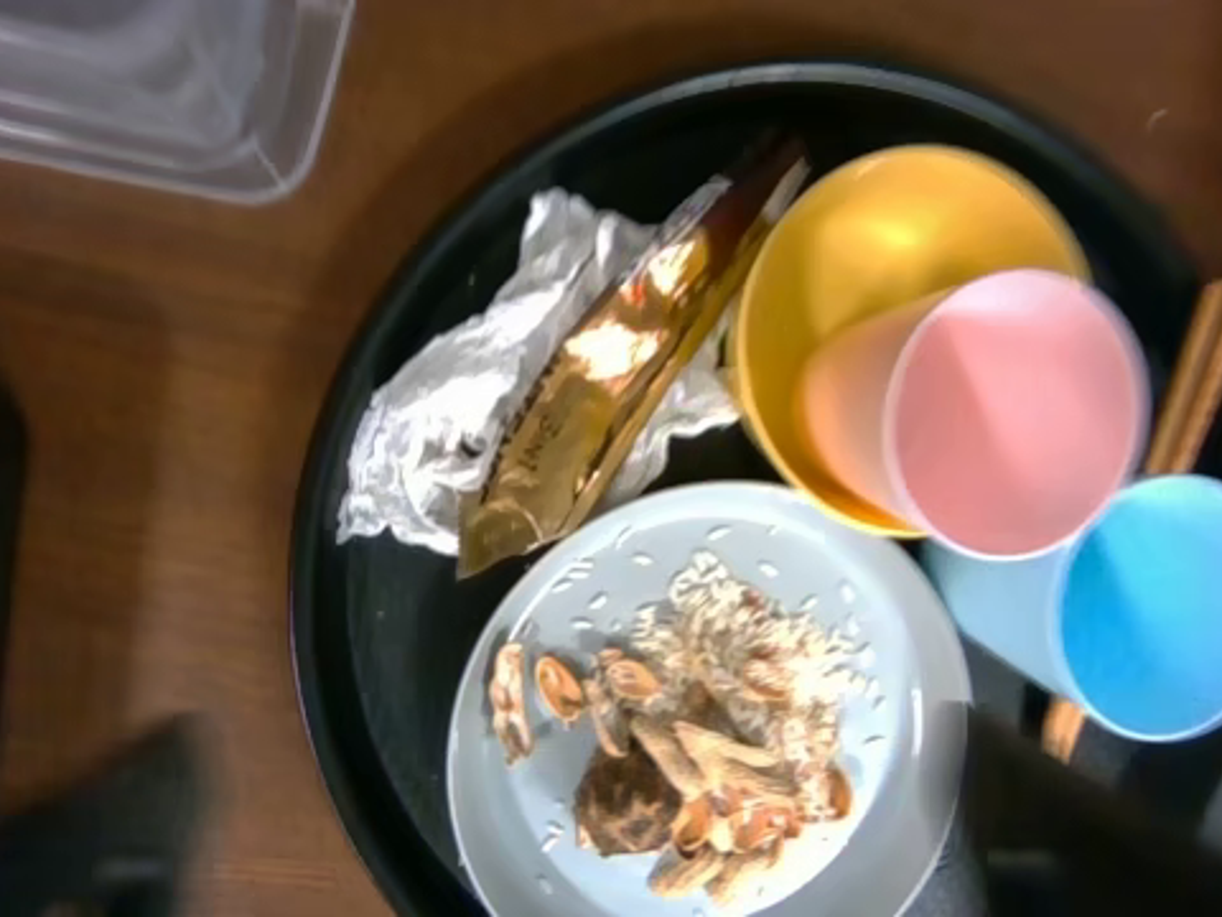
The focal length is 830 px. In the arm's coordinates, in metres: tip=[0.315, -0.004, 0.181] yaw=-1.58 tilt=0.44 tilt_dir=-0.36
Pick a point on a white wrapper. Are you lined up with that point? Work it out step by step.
White wrapper: pixel (441, 408)
Where the gripper would land: (496, 546)
Error right in the picture ≈ -0.017 m
Error up in the picture ≈ 0.043 m
Picture right, in the arm's axes = (cos(yaw), sin(yaw)) = (cos(-1.58), sin(-1.58)) = (-0.009, -1.000)
Picture up, in the arm's axes = (-sin(yaw), cos(yaw)) = (1.000, -0.009)
Move = error right * picture right + error up * picture up = -0.017 * (-0.009, -1.000) + 0.043 * (1.000, -0.009) = (0.043, 0.017) m
Target = tip + move = (0.315, -0.004) + (0.043, 0.017) = (0.358, 0.013) m
Distance to move = sqrt(0.043^2 + 0.017^2) = 0.046 m
Lined up (within 0.02 m)? 0.046 >= 0.02, so no
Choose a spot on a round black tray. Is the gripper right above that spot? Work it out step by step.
Round black tray: pixel (385, 612)
Where the gripper would land: (496, 546)
Error right in the picture ≈ -0.036 m
Error up in the picture ≈ -0.026 m
Picture right, in the arm's axes = (cos(yaw), sin(yaw)) = (cos(-1.58), sin(-1.58)) = (-0.009, -1.000)
Picture up, in the arm's axes = (-sin(yaw), cos(yaw)) = (1.000, -0.009)
Move = error right * picture right + error up * picture up = -0.036 * (-0.009, -1.000) + (-0.026) * (1.000, -0.009) = (-0.026, 0.036) m
Target = tip + move = (0.315, -0.004) + (-0.026, 0.036) = (0.289, 0.032) m
Distance to move = sqrt((-0.026)^2 + 0.036^2) = 0.044 m
Lined up (within 0.02 m)? 0.044 >= 0.02, so no
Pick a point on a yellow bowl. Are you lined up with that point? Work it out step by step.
Yellow bowl: pixel (922, 217)
Where the gripper would land: (496, 546)
Error right in the picture ≈ 0.145 m
Error up in the picture ≈ 0.110 m
Picture right, in the arm's axes = (cos(yaw), sin(yaw)) = (cos(-1.58), sin(-1.58)) = (-0.009, -1.000)
Picture up, in the arm's axes = (-sin(yaw), cos(yaw)) = (1.000, -0.009)
Move = error right * picture right + error up * picture up = 0.145 * (-0.009, -1.000) + 0.110 * (1.000, -0.009) = (0.109, -0.146) m
Target = tip + move = (0.315, -0.004) + (0.109, -0.146) = (0.424, -0.150) m
Distance to move = sqrt(0.109^2 + (-0.146)^2) = 0.182 m
Lined up (within 0.02 m)? 0.182 >= 0.02, so no
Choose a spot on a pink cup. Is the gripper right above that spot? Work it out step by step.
Pink cup: pixel (973, 393)
Where the gripper would land: (496, 546)
Error right in the picture ≈ 0.131 m
Error up in the picture ≈ 0.048 m
Picture right, in the arm's axes = (cos(yaw), sin(yaw)) = (cos(-1.58), sin(-1.58)) = (-0.009, -1.000)
Picture up, in the arm's axes = (-sin(yaw), cos(yaw)) = (1.000, -0.009)
Move = error right * picture right + error up * picture up = 0.131 * (-0.009, -1.000) + 0.048 * (1.000, -0.009) = (0.047, -0.131) m
Target = tip + move = (0.315, -0.004) + (0.047, -0.131) = (0.362, -0.135) m
Distance to move = sqrt(0.047^2 + (-0.131)^2) = 0.139 m
Lined up (within 0.02 m)? 0.139 >= 0.02, so no
